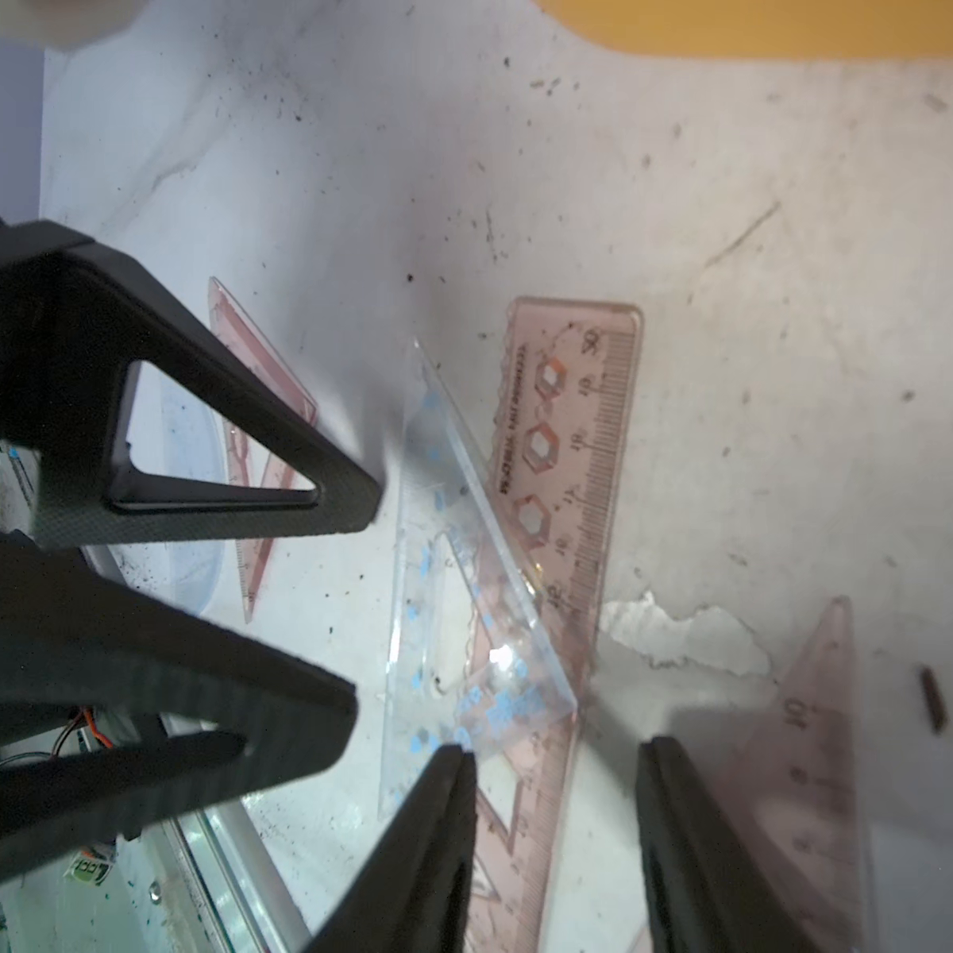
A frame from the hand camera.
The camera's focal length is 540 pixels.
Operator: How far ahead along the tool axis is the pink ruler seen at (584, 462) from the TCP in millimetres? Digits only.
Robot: 32
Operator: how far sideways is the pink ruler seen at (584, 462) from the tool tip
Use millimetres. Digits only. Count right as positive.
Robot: +5
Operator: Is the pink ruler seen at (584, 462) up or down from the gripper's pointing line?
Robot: up
